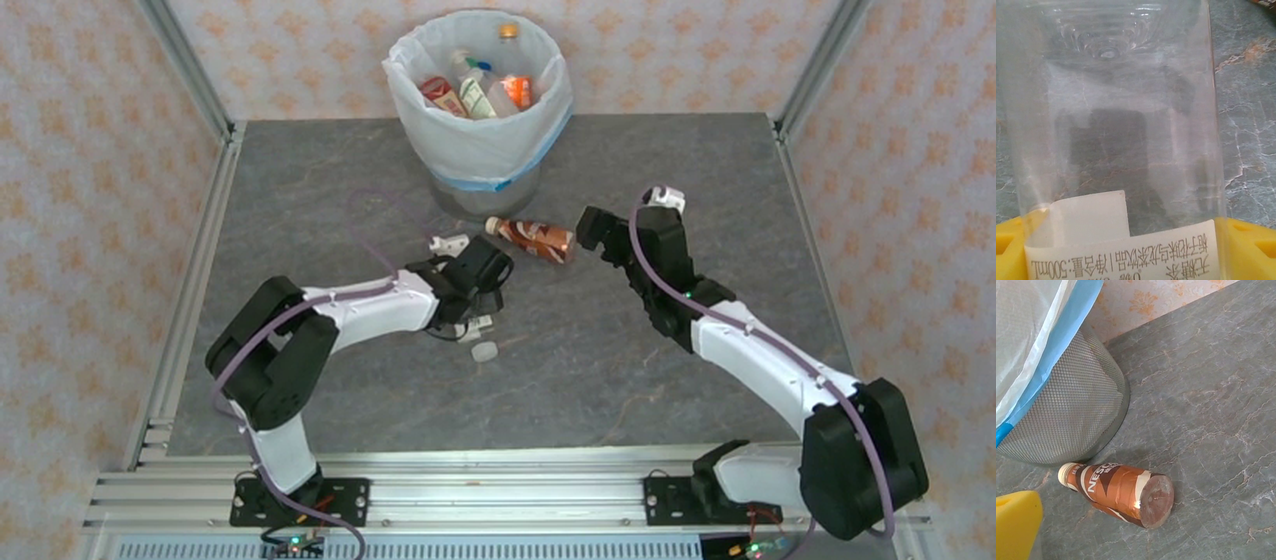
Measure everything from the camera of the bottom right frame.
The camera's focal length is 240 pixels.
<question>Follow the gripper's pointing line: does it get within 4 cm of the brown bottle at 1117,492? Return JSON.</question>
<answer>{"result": false}</answer>
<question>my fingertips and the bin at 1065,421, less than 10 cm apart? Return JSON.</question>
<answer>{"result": false}</answer>
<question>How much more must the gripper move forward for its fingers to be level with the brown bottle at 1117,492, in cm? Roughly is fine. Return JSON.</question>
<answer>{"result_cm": 10}</answer>
